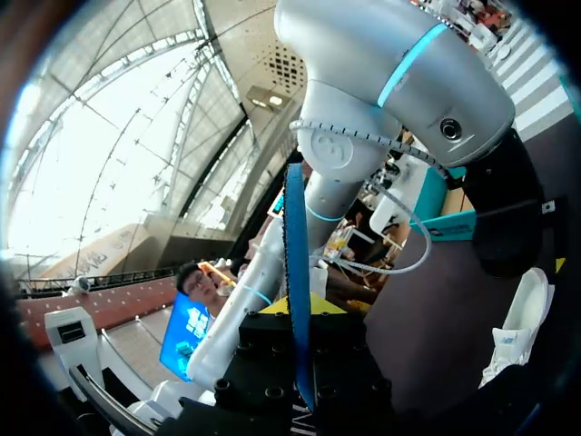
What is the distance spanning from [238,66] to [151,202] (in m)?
4.438

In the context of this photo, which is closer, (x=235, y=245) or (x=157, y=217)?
(x=157, y=217)

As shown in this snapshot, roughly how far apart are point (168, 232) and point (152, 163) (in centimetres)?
207.7

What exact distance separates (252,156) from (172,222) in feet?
11.532

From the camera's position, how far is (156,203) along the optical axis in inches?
149.83

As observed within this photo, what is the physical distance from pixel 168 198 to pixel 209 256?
3.053 meters

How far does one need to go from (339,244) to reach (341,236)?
9.63 inches

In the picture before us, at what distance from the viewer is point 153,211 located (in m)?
3.788

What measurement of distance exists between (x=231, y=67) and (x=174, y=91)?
189.0 cm

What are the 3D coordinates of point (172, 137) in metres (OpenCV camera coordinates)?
(-3.142, -2.053, 3.440)

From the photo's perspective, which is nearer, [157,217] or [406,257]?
[406,257]

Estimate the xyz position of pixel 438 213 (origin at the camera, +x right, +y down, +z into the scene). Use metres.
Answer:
(0.593, -0.046, 0.686)

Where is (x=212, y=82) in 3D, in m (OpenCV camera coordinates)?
(-2.390, -3.726, 3.600)

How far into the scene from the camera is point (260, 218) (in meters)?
7.484

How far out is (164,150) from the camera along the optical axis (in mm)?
3415

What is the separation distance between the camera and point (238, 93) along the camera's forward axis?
4653 mm

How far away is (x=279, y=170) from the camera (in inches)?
285.35

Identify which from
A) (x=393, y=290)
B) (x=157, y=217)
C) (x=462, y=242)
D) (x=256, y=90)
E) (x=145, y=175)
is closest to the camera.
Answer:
(x=462, y=242)

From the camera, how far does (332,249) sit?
2788mm

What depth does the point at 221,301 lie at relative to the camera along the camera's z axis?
89.4cm

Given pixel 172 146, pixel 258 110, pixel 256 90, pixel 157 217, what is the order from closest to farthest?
pixel 172 146
pixel 157 217
pixel 256 90
pixel 258 110

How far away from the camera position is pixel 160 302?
2.562 m
